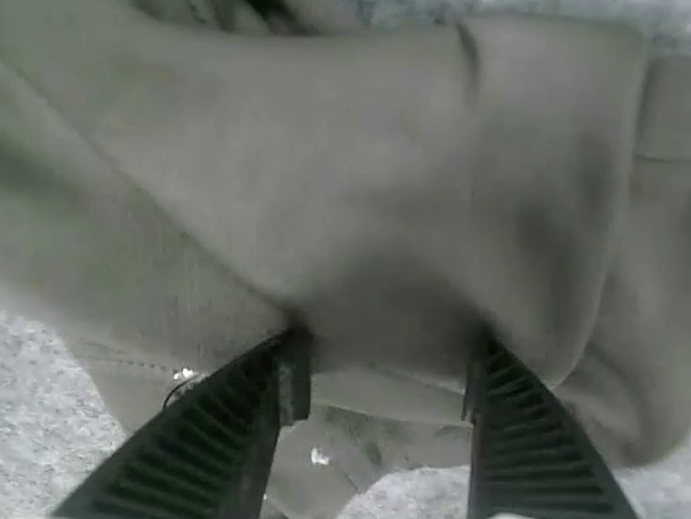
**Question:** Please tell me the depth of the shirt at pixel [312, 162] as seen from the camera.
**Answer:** 12.3 centimetres

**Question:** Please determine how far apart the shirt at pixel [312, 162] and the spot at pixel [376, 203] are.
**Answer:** 1.6 centimetres

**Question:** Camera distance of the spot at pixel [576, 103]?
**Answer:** 11.6 centimetres

